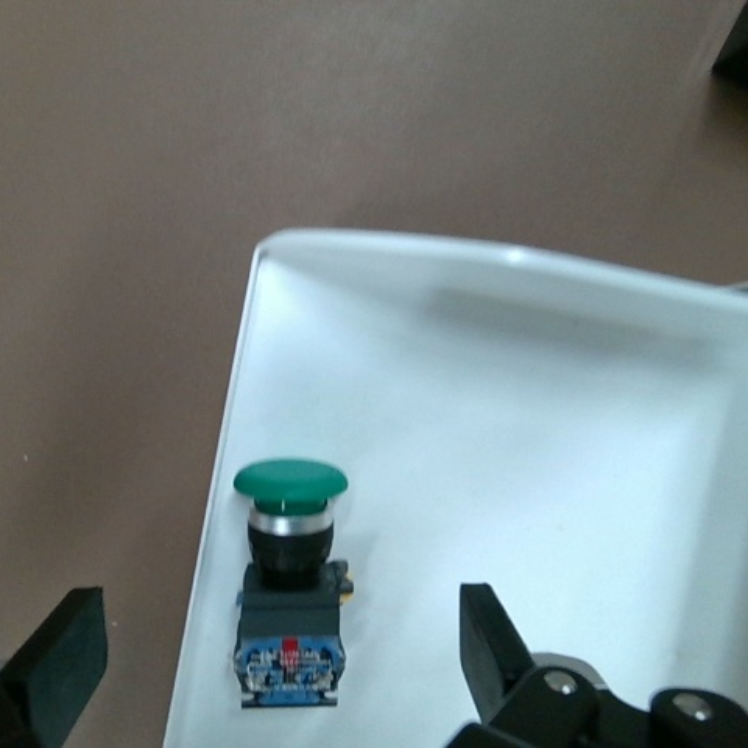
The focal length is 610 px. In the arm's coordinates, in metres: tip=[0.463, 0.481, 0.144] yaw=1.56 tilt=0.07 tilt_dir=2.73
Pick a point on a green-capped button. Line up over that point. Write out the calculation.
Green-capped button: at (284, 486)
Where the gripper would land: (284, 559)
Offset right in the image ≈ 0.001 m
Offset up in the image ≈ 0.023 m
Image right, in the arm's axes = (cos(yaw), sin(yaw)) = (cos(1.56), sin(1.56)) = (0.011, 1.000)
Image up, in the arm's axes = (-sin(yaw), cos(yaw)) = (-1.000, 0.011)
Move = offset right * image right + offset up * image up = 0.001 * (0.011, 1.000) + 0.023 * (-1.000, 0.011) = (-0.023, 0.001) m
Goal = tip + move = (0.463, 0.481) + (-0.023, 0.001) = (0.440, 0.482) m
Length of the move = sqrt((-0.023)^2 + 0.001^2) = 0.023 m
Lined up before moving (within 0.02 m)? 0.023 >= 0.02, so no
